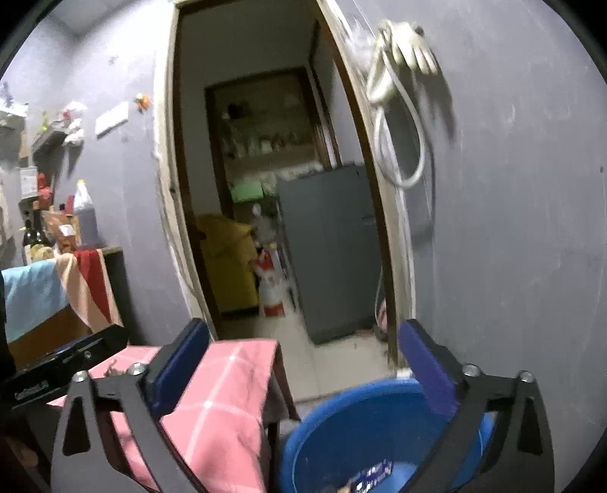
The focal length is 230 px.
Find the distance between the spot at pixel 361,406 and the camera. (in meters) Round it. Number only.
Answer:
0.30
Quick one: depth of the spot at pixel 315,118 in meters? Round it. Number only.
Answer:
1.75
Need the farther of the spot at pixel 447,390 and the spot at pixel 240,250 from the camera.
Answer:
spot at pixel 240,250
